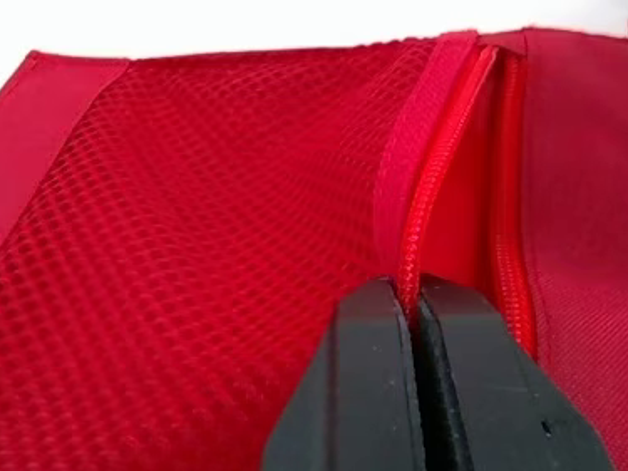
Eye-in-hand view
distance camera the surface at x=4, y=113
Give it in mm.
188 mm
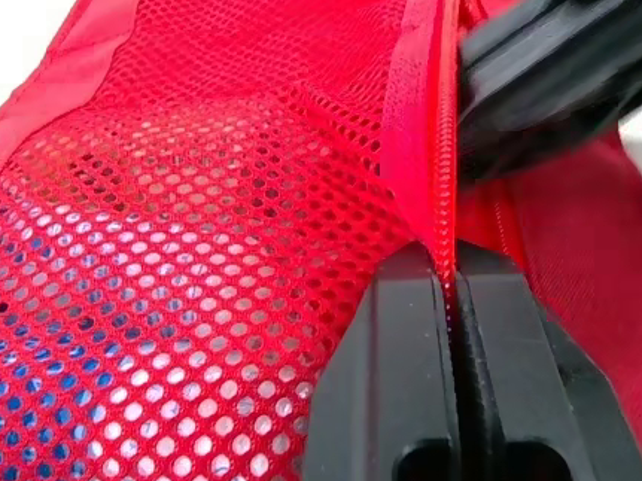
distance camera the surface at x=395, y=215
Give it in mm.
107 mm
